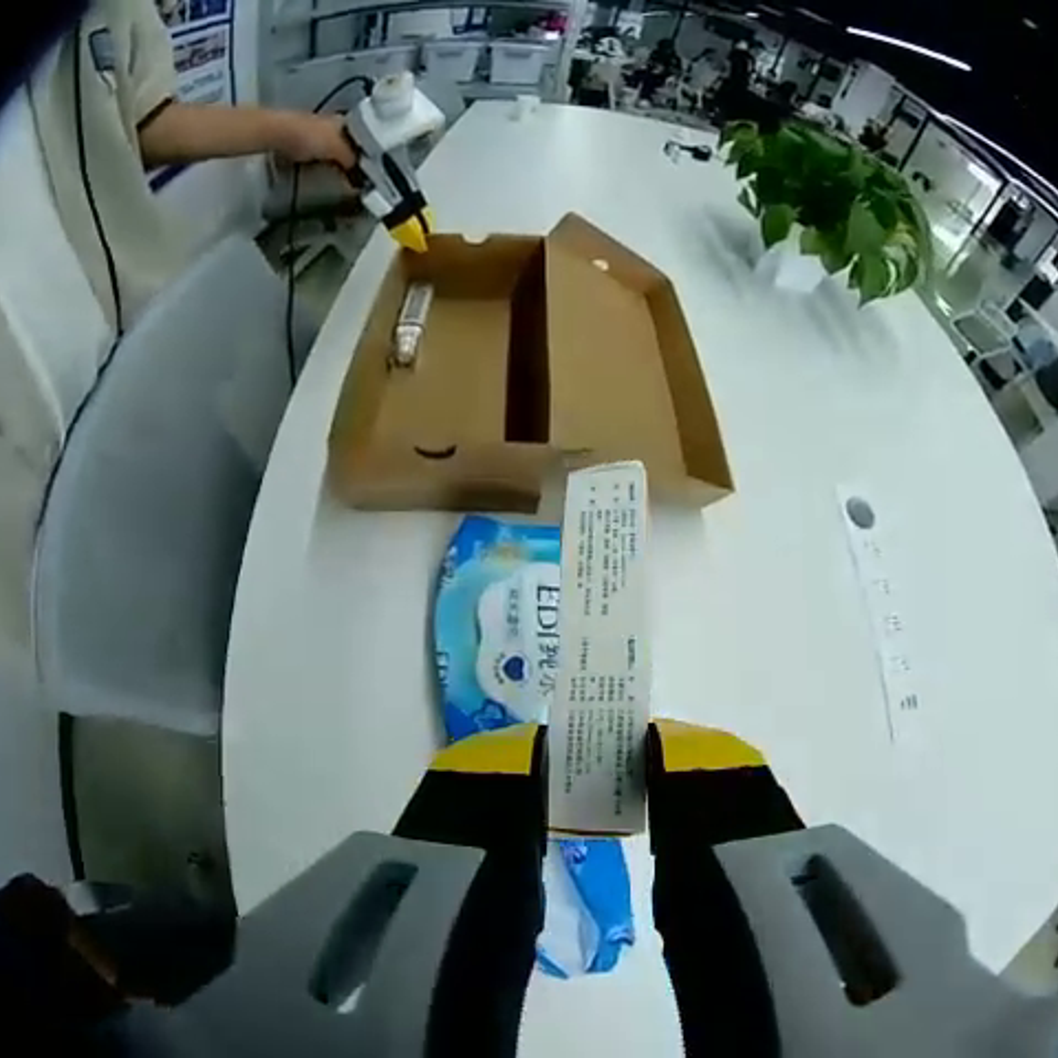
Operator: Drawing a vertical divider line midway between the plant and the blue soft pack, which side of it is the blue soft pack on, left or right?
Robot: Left.
Operator: If the plant is struck on the side facing away from the blue soft pack, which way does it get knocked from the camera's view, right or left?
Robot: Left.
Operator: Is it correct to say that the blue soft pack sits farther from the camera than the plant?
Robot: No.
